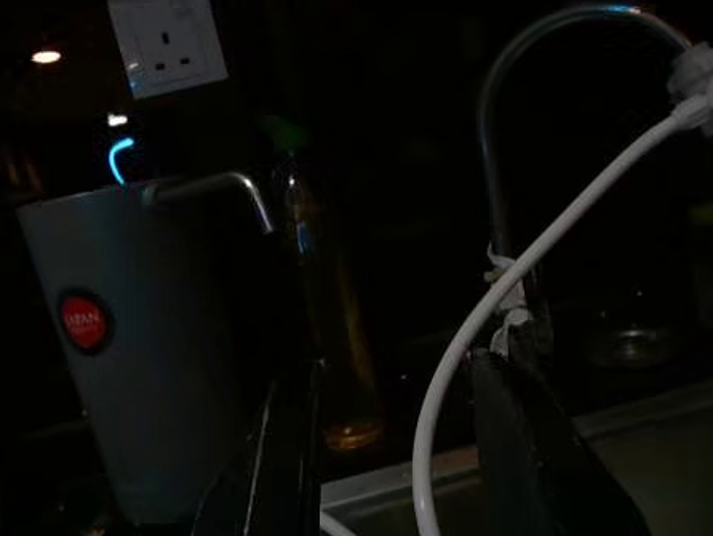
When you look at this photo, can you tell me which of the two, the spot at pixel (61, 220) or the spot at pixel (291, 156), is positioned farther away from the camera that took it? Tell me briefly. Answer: Looks like the spot at pixel (291, 156).
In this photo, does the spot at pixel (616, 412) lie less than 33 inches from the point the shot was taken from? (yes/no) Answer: Yes.
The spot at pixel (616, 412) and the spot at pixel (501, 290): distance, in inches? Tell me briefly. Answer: ~7.0 inches
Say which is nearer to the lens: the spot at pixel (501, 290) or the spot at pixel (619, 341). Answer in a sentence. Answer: That's the spot at pixel (501, 290).
